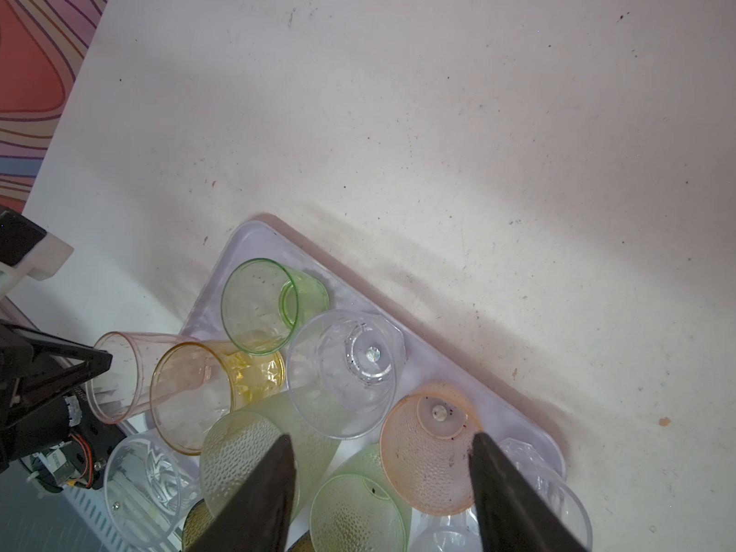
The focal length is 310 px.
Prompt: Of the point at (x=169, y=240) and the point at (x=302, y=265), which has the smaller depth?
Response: point at (x=302, y=265)

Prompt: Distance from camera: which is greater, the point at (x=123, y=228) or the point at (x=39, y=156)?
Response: point at (x=39, y=156)

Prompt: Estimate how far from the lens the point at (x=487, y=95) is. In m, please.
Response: 0.292

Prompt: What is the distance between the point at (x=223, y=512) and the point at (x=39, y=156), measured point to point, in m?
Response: 0.695

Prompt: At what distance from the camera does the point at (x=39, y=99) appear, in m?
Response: 0.483

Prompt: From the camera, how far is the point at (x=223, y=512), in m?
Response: 0.066

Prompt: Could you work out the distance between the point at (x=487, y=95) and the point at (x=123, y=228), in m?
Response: 0.459

